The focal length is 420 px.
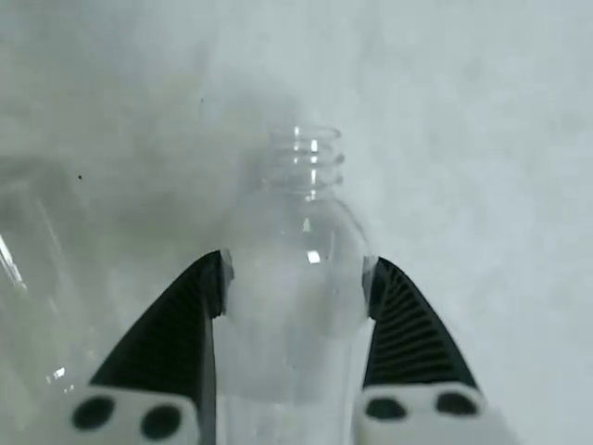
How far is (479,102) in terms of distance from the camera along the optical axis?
0.351ft

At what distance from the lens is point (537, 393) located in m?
0.148

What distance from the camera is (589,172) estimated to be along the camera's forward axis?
113mm

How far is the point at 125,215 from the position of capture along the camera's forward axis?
126 mm

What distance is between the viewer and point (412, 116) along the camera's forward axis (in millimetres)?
109

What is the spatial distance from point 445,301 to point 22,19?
0.141 m

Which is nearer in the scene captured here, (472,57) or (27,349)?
(472,57)

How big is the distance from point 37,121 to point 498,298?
0.144 m

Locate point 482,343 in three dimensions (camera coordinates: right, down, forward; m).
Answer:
(0.063, 0.042, 0.139)

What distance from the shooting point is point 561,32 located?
0.099 m

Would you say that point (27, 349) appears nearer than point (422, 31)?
No

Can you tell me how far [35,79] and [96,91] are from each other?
0.052 feet

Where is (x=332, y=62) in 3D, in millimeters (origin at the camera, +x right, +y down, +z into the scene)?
(10, -38, 105)

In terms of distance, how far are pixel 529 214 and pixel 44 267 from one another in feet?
0.483

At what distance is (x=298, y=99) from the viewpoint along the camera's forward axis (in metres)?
0.109

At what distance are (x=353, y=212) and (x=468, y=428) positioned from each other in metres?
0.064

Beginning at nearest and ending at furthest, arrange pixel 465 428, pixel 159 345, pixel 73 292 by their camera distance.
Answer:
pixel 465 428 → pixel 159 345 → pixel 73 292

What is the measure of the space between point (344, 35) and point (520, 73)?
0.044 m

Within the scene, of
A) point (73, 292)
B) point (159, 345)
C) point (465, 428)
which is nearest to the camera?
point (465, 428)

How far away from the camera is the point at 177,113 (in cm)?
11.2

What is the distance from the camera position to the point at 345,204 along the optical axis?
0.120m

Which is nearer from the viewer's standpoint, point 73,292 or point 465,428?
point 465,428

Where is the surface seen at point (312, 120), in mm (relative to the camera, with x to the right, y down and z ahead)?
(6, -25, 111)
